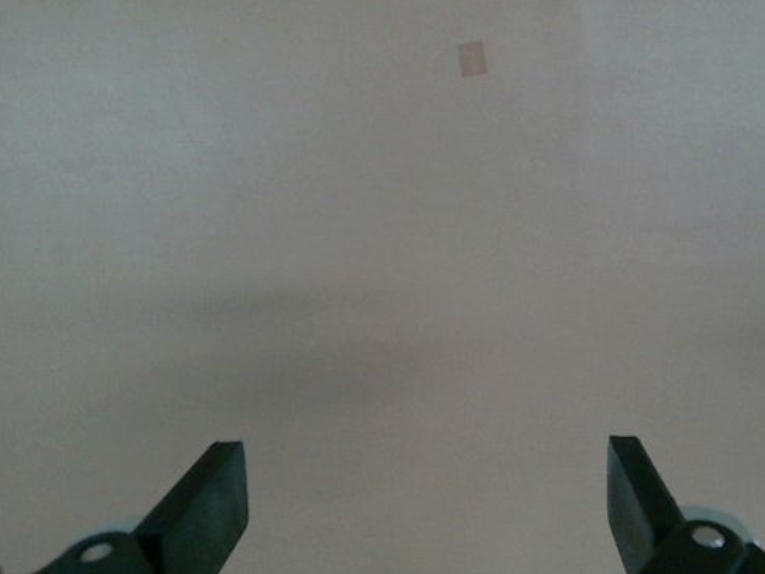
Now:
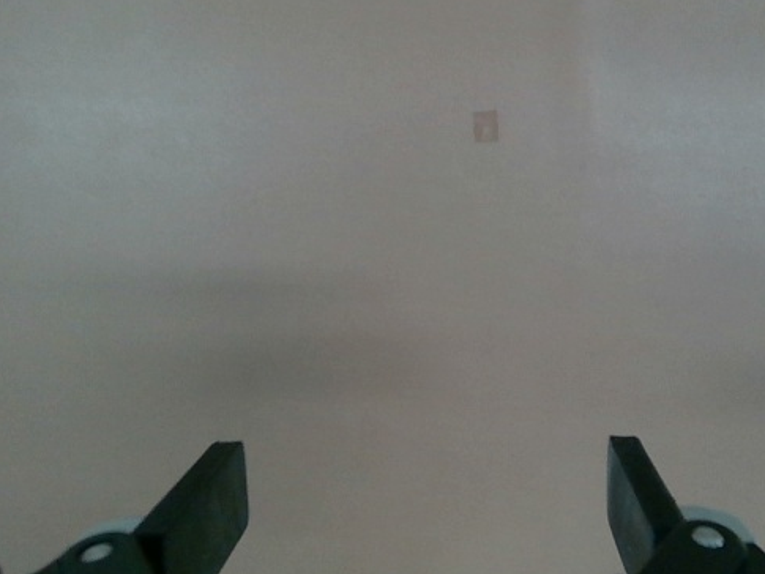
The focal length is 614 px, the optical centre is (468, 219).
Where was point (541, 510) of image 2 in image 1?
[570, 453]
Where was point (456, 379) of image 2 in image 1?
[468, 326]
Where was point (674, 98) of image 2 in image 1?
[668, 7]
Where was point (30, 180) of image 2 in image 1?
[6, 165]
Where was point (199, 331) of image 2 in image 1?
[198, 304]
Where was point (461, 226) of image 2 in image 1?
[457, 166]
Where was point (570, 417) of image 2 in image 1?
[590, 354]
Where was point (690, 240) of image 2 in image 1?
[699, 157]
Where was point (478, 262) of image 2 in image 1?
[479, 202]
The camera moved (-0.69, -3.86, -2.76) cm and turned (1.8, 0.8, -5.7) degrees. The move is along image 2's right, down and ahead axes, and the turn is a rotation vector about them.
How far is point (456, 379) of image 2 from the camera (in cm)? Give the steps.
Same point in image 1: (468, 326)
Lens distortion: small
Without the rotation = (468, 326) rotated by (-1.8, -0.8, 5.7) degrees = (448, 345)
Parallax in y = 345 − 379 = -34 px
Pixels from centre = 345 − 219 = 126 px
Depth = (focal length × move down − pixels from centre × move ahead) ÷ parallax = (614 × (-3.86) − 126 × (-2.76)) ÷ (-34) = (-2370.04 − (-347.76)) ÷ (-34) = -2022.28 ÷ (-34) = 59.5 cm
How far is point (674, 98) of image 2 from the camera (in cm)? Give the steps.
Same point in image 1: (668, 7)
Lens distortion: small
Without the rotation = (668, 7) rotated by (-1.8, -0.8, 5.7) degrees = (675, 49)
Parallax in y = 49 − 98 = -49 px
Pixels from centre = 49 − 219 = -170 px
Depth = (focal length × move down − pixels from centre × move ahead) ÷ parallax = (614 × (-3.86) − (-170) × (-2.76)) ÷ (-49) = (-2370.04 − 469.2) ÷ (-49) = -2839.24 ÷ (-49) = 57.9 cm
